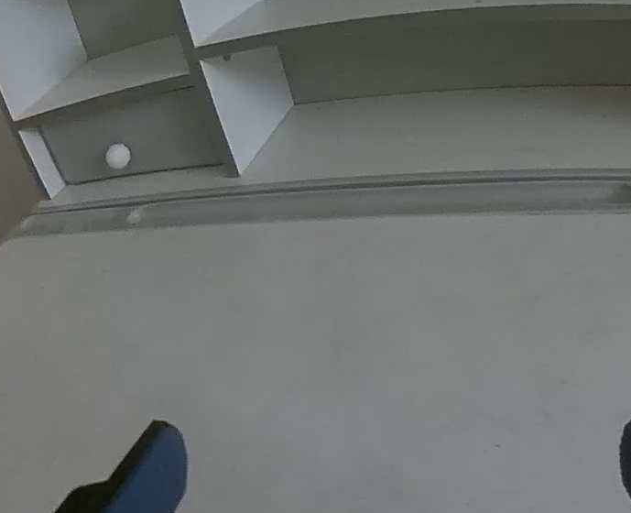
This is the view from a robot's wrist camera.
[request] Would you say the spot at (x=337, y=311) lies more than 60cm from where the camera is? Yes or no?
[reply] No
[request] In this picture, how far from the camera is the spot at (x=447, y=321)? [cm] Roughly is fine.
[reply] 30cm
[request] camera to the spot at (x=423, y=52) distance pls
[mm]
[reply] 520mm
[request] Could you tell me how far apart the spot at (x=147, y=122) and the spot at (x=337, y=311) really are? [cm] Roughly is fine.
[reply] 29cm
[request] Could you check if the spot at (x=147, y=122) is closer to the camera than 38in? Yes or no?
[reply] Yes
